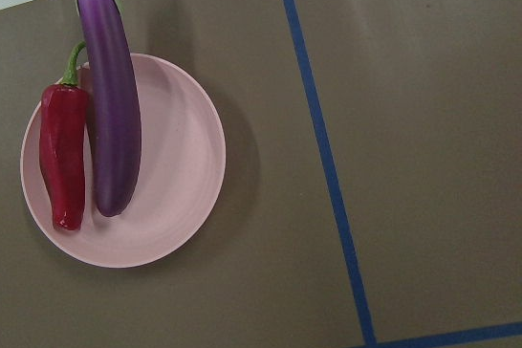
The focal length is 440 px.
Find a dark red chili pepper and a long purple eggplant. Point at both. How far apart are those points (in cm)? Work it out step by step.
Dark red chili pepper: at (64, 99), depth ≈ 40.9 cm
Long purple eggplant: at (117, 152), depth ≈ 39.0 cm
Difference in the image plane ≈ 7.1 cm
Depth difference = 40.9 − 39.0 = 1.9 cm
Distance = √(difference in the image plane² + depth difference²) = √(7.1² + 1.9²) = 7.3 cm
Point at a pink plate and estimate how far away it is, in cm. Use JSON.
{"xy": [183, 138], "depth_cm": 42.6}
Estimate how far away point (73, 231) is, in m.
0.424
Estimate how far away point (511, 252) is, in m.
0.366
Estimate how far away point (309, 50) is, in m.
0.417
